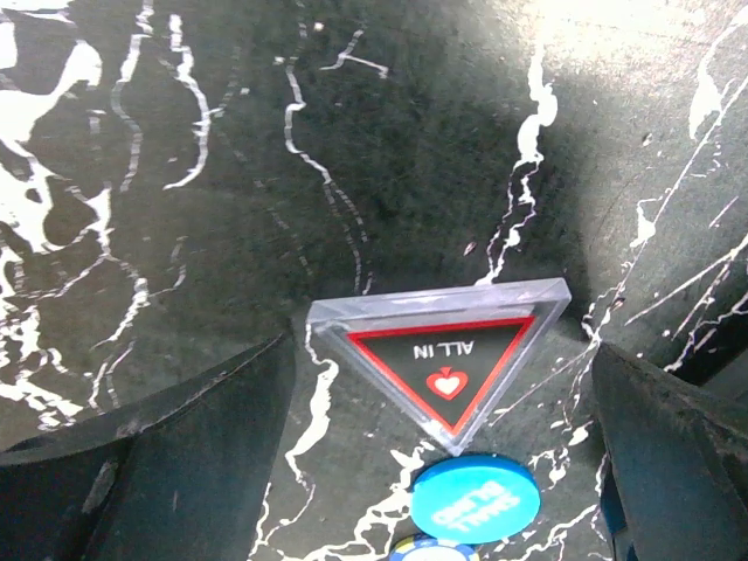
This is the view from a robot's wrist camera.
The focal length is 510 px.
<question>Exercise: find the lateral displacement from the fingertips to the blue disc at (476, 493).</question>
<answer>13 mm right.</answer>
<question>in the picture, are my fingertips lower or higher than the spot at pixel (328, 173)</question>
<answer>Lower.</answer>
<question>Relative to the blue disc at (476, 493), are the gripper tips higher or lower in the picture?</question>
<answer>Higher.</answer>
